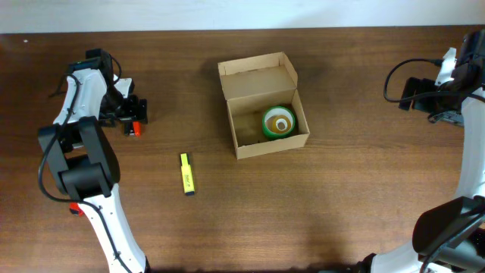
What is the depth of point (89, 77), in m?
0.68
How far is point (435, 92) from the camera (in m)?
0.67
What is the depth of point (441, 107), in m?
0.65
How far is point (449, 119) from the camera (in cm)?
68.8
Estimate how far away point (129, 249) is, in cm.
65.5
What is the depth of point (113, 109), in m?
0.84
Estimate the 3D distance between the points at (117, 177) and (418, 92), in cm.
60.0
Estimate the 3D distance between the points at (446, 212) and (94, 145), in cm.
52.6
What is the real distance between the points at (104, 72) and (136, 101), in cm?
16.5
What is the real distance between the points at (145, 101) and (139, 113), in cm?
3.9
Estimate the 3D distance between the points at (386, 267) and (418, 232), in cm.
16.1
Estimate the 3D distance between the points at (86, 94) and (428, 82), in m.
0.66
